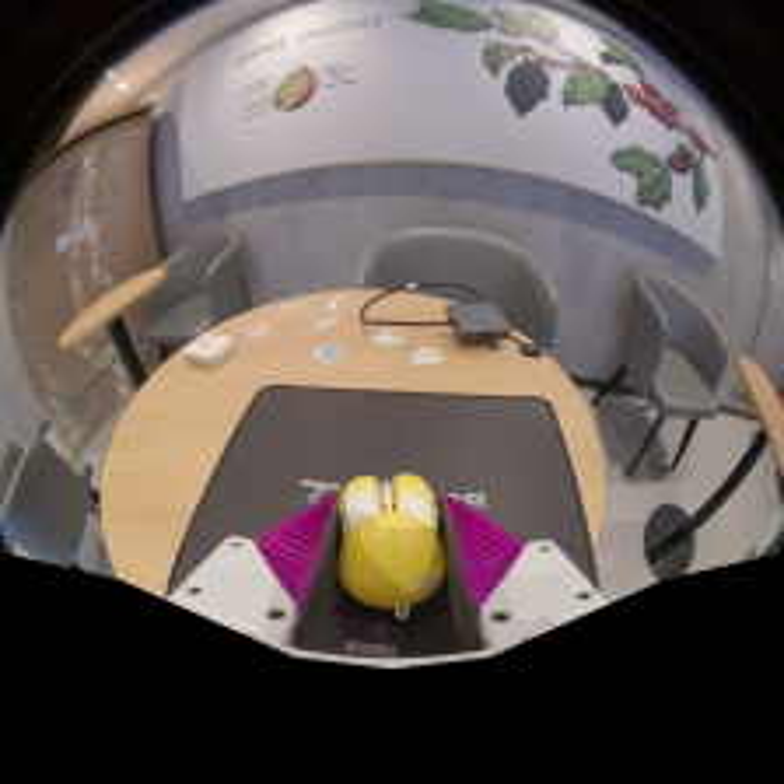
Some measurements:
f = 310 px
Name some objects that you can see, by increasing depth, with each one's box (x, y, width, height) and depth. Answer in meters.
round wooden table: [102, 290, 504, 305], 0.247 m
black desk mat: [168, 385, 427, 207], 0.248 m
small white box: [182, 332, 52, 36], 0.342 m
sticker: [410, 346, 31, 18], 0.356 m
sticker: [315, 343, 28, 21], 0.364 m
sticker: [371, 329, 35, 17], 0.387 m
gray chair: [357, 228, 199, 122], 0.980 m
gray chair: [140, 234, 108, 123], 1.504 m

